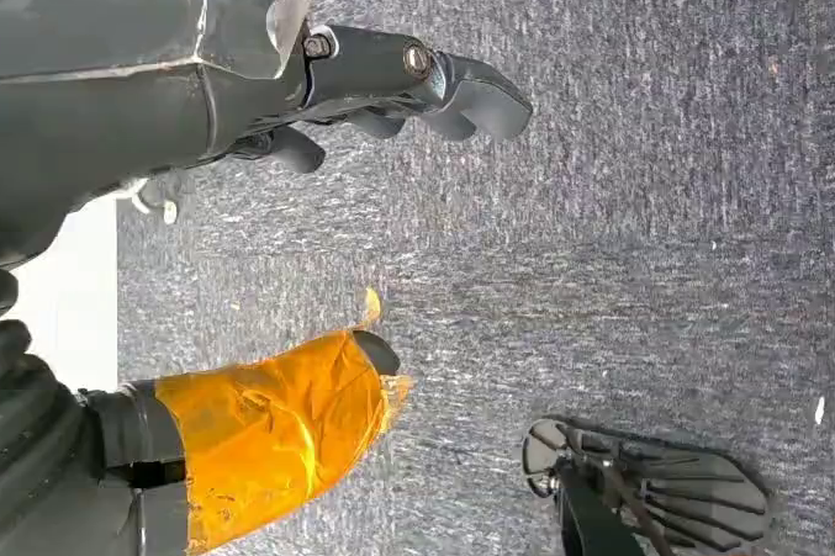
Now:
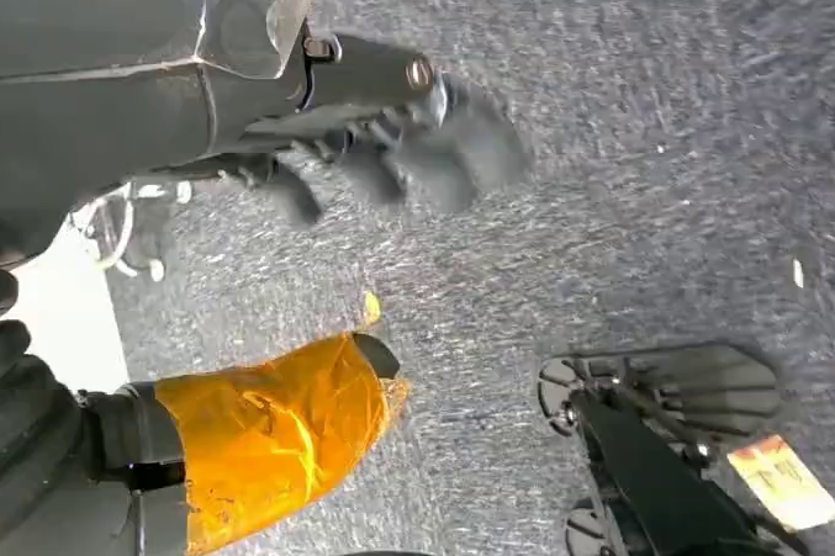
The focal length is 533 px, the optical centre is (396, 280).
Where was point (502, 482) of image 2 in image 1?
[464, 519]
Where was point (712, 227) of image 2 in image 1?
[744, 338]
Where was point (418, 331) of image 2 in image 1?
[418, 350]
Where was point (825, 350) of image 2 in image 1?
[824, 492]
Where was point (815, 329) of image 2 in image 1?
[821, 469]
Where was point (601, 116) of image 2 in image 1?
[662, 194]
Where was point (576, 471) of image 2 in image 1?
[540, 531]
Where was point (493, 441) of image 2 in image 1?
[465, 478]
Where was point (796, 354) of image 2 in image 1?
[793, 486]
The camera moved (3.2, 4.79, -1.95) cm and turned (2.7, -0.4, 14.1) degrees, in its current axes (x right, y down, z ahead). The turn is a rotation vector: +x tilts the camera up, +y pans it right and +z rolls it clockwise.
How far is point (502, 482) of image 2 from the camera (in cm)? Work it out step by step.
Match in image 1: (464, 519)
Lens distortion: small
Corrected for the turn = (464, 519) rotated by (-2.7, 0.4, -14.1) degrees = (530, 525)
Parallax in y = 525 - 482 = 43 px
Pixels from centre = 525 - 280 = 245 px
Depth = (focal length * move down - pixels from centre * move ahead) / parallax = (533 * 4.79 - 245 * (-1.95)) / 43 = (2553.07 - (-477.75)) / 43 = 3030.82 / 43 = 70.5 cm
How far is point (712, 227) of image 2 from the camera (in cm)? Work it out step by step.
Match in image 1: (744, 338)
Lens distortion: small
Corrected for the turn = (744, 338) rotated by (-2.7, 0.4, -14.1) degrees = (757, 276)
Parallax in y = 276 - 227 = 49 px
Pixels from centre = 276 - 280 = -4 px
Depth = (focal length * move down - pixels from centre * move ahead) / parallax = (533 * 4.79 - (-4) * (-1.95)) / 49 = (2553.07 - 7.8) / 49 = 2545.27 / 49 = 51.9 cm
